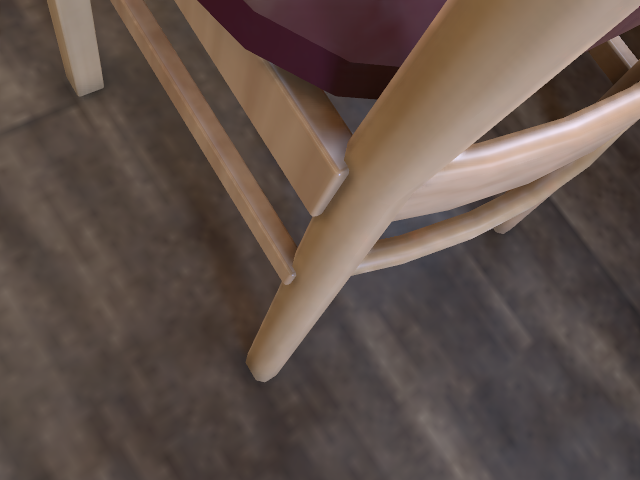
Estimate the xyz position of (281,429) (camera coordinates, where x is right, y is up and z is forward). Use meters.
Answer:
(-0.040, -0.199, 0.642)

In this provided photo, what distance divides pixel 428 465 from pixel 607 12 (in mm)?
609

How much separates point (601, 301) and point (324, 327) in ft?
1.219

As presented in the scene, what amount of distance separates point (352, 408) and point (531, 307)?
0.266m

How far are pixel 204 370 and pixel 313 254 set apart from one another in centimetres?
33.1

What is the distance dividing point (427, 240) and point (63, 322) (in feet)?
1.334

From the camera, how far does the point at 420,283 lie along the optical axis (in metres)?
0.736

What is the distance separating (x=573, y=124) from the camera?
1.056ft

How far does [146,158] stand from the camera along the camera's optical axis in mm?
707

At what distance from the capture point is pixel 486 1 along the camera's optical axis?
0.519ft

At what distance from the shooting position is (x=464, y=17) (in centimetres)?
16.8

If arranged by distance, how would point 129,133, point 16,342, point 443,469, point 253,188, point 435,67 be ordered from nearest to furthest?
point 435,67 < point 253,188 < point 16,342 < point 443,469 < point 129,133

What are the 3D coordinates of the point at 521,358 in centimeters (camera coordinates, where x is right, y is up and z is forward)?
(24.2, -14.2, 73.4)

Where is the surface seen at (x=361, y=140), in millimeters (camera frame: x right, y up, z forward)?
(17, 42, 256)

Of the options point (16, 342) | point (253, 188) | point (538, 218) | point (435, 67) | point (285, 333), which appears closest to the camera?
point (435, 67)

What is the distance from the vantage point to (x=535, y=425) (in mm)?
710

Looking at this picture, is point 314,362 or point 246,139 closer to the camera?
point 314,362

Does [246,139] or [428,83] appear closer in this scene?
[428,83]

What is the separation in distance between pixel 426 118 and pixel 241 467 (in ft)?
1.668

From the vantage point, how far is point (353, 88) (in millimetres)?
273

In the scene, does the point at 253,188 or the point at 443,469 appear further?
the point at 443,469

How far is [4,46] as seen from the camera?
712mm

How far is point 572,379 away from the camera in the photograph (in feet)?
2.430
